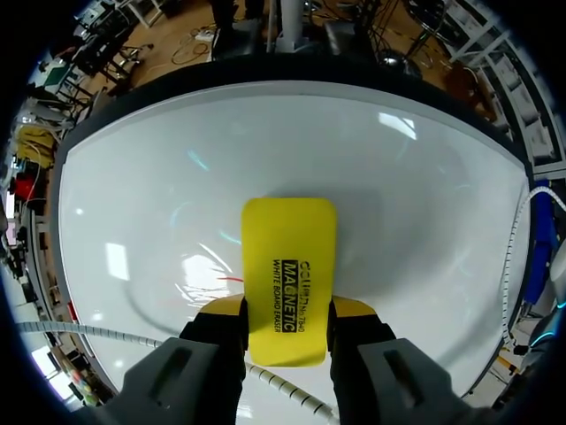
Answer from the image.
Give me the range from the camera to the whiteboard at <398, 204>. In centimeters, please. 11.7 centimeters.
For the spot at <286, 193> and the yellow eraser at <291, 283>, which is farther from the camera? The spot at <286, 193>.
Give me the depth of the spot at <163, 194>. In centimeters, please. 12.2 centimeters.
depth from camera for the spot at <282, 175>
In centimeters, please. 11.9 centimeters.
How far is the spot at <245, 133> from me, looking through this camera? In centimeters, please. 12.0 centimeters.
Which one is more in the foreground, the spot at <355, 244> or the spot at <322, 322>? The spot at <322, 322>.
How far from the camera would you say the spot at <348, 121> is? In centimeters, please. 11.8 centimeters.
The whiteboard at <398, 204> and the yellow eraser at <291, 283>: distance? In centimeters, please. 9.3 centimeters.
